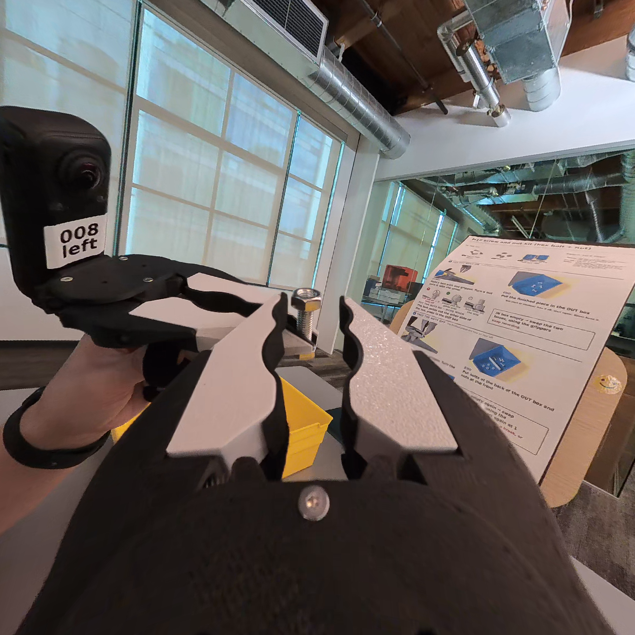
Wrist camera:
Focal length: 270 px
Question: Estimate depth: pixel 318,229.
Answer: 365.7cm.

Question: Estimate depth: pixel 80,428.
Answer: 19.1cm.

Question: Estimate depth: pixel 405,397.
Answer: 7.5cm.

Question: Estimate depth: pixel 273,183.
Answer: 311.5cm.

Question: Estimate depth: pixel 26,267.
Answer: 15.5cm.

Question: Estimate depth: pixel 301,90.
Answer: 293.5cm.

